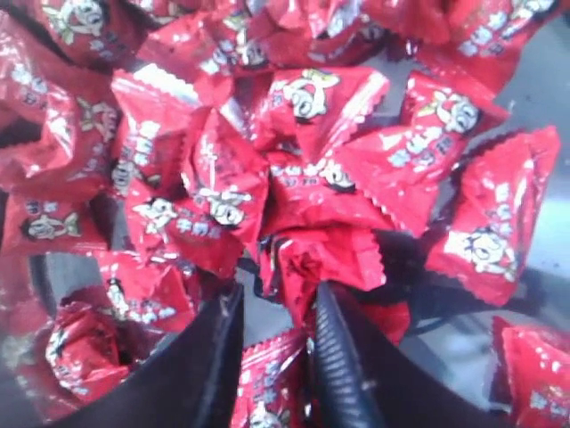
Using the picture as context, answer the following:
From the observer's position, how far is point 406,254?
4.98 inches

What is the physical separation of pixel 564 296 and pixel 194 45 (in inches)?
4.76

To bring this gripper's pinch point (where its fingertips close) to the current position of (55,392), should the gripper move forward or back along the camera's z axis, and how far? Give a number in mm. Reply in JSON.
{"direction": "forward", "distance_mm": 33}

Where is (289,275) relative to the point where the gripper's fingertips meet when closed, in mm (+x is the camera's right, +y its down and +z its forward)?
(2, -12, -9)

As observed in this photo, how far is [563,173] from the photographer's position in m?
0.12

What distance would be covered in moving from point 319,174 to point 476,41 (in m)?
0.05

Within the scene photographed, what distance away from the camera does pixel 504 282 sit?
10.7cm

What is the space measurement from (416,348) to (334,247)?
4.8 cm

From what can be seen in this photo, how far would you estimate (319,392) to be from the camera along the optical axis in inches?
4.43

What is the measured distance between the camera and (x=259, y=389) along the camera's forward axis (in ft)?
0.39

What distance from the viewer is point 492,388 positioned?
0.423ft

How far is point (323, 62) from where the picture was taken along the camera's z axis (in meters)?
0.11

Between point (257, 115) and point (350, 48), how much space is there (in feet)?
0.10

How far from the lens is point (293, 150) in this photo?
0.390ft

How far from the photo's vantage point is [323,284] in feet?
0.37

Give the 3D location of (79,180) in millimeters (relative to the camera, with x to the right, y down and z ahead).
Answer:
(-59, -4, 128)

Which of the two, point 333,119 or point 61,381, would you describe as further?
point 61,381

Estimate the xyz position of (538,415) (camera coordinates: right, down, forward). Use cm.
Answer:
(6.4, 5.5, 11.0)

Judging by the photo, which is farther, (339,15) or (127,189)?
(127,189)

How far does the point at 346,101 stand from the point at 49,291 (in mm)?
118

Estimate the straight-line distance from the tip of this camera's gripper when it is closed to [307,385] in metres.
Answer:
0.02

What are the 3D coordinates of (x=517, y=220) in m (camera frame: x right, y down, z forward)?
(0.055, 0.006, 0.104)

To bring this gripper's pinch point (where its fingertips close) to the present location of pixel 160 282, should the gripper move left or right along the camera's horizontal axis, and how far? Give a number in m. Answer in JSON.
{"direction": "left", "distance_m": 0.033}

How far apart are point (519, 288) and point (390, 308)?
3.7 cm

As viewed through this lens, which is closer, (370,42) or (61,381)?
(370,42)
